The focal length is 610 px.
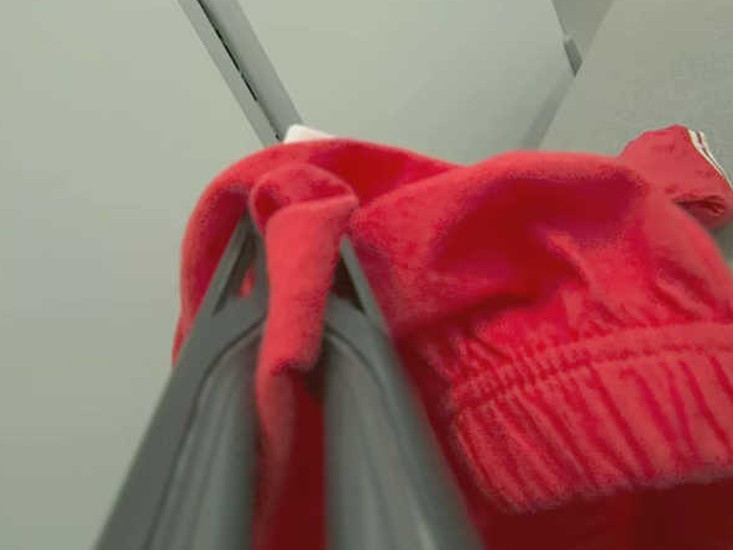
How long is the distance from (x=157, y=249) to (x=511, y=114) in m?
0.891

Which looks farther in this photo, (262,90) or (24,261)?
(262,90)

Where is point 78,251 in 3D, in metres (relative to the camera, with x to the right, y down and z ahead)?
(-0.271, -0.021, 0.542)

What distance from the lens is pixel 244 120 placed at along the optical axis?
69.8 centimetres

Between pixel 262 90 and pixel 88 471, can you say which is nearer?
pixel 88 471

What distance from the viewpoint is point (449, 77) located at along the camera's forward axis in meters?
1.071

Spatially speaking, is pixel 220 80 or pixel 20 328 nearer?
pixel 20 328

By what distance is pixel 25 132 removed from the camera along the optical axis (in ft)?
1.597

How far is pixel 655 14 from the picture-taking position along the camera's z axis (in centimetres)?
106.1

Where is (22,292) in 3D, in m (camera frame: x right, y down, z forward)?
(-0.301, 0.018, 0.500)

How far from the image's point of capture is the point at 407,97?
96.9cm

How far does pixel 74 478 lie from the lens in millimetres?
546

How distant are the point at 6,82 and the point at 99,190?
0.133m

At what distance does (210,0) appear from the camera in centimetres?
65.7

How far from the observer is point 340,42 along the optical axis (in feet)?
2.757

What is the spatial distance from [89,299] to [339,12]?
21.61 inches

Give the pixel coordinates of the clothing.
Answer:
[566,320]

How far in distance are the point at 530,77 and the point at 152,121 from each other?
0.983 m
